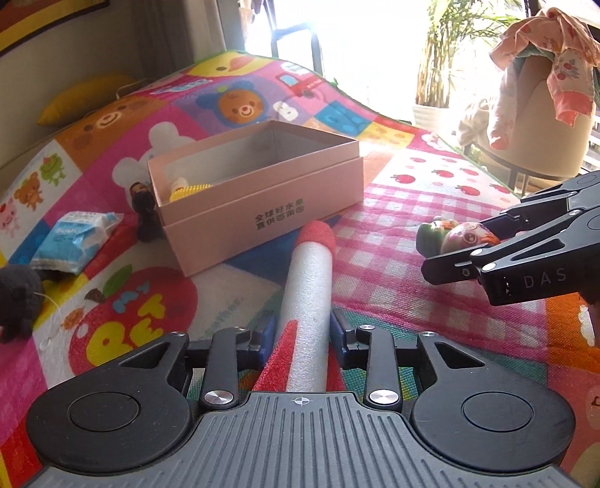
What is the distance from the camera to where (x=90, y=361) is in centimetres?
15.7

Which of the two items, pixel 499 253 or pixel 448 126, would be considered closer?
pixel 499 253

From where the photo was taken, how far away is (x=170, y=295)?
211mm

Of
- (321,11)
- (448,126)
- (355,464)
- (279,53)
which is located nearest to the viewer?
(355,464)

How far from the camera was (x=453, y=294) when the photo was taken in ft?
0.58

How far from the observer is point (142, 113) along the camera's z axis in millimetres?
388

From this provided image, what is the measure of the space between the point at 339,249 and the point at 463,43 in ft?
5.87

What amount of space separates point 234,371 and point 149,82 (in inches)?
37.91

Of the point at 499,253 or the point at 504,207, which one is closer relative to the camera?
the point at 499,253

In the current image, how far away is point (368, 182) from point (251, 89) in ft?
1.05

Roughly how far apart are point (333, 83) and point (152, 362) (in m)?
0.68

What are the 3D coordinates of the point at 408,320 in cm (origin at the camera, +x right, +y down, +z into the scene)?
(6.9, 4.6, 16.7)

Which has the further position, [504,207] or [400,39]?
[400,39]

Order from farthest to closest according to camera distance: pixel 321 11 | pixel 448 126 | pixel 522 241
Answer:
1. pixel 321 11
2. pixel 448 126
3. pixel 522 241

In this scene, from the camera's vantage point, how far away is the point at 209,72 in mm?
583

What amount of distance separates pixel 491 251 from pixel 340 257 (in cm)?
12.5

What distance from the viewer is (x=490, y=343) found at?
0.14m

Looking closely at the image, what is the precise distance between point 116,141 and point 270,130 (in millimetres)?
256

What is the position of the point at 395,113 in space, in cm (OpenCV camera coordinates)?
(77.5, -109.4, 202.0)

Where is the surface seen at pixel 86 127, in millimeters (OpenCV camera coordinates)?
(-378, -212, 351)

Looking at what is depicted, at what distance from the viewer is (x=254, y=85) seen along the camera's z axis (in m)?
0.48

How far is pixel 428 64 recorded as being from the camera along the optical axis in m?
1.33

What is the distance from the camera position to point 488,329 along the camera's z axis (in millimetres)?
146
